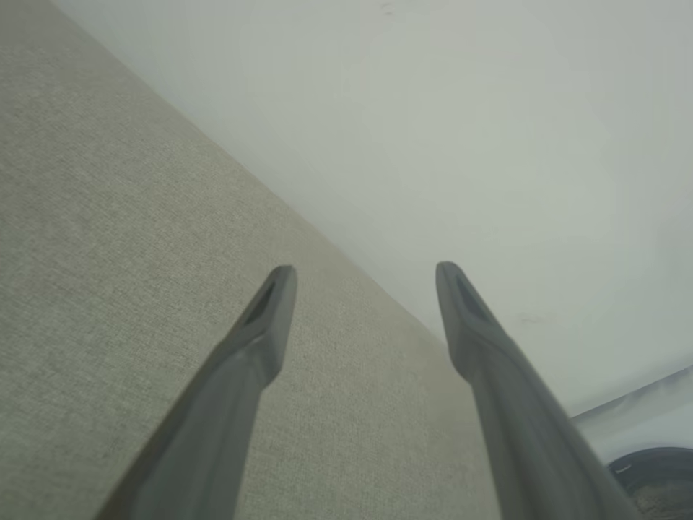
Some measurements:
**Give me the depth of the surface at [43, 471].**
15.4cm

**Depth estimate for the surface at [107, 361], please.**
19.4cm

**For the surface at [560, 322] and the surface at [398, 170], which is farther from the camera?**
the surface at [560, 322]

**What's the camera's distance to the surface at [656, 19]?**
47.6cm

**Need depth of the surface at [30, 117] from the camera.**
24.0cm

